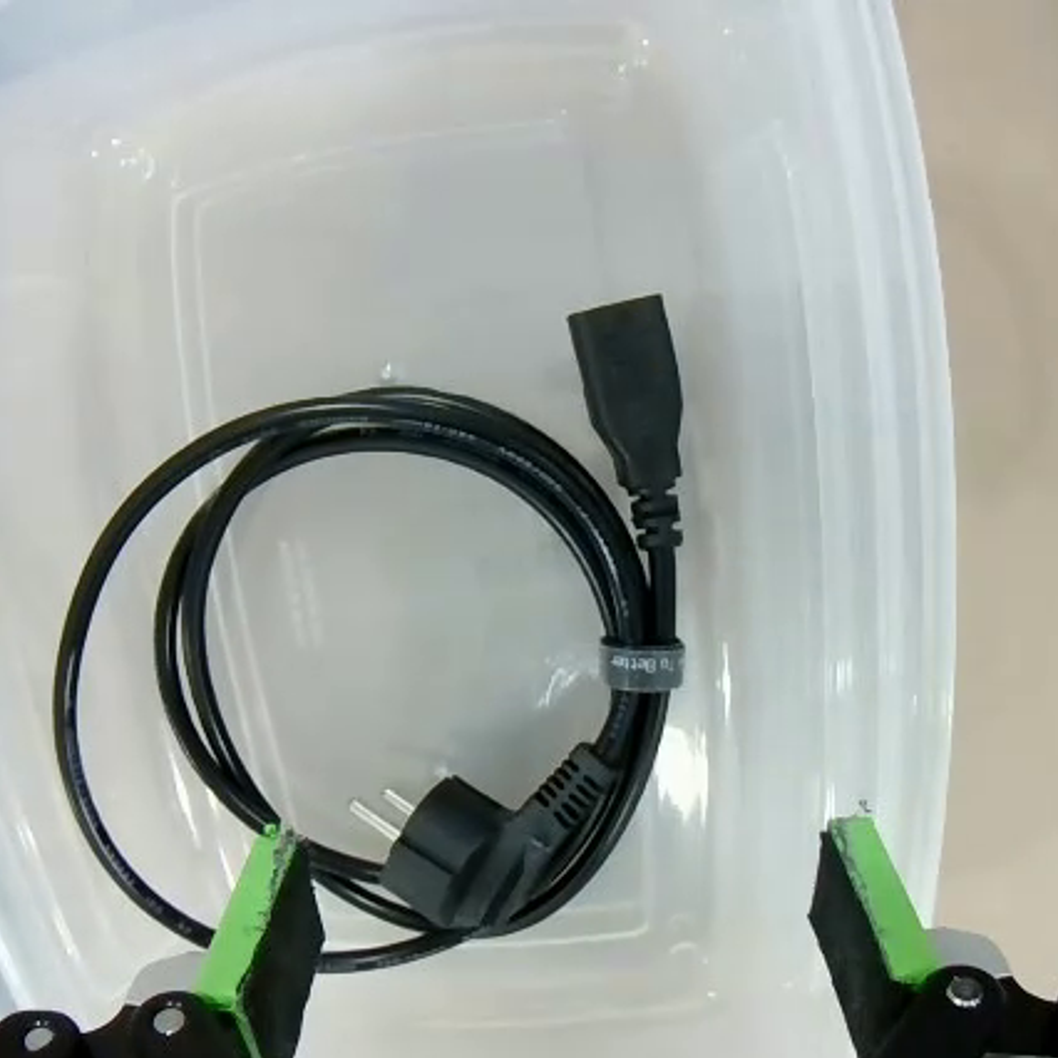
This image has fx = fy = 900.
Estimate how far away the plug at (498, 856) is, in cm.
24.1
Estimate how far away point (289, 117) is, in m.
0.21
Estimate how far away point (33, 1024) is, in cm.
8.7
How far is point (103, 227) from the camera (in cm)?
21.6
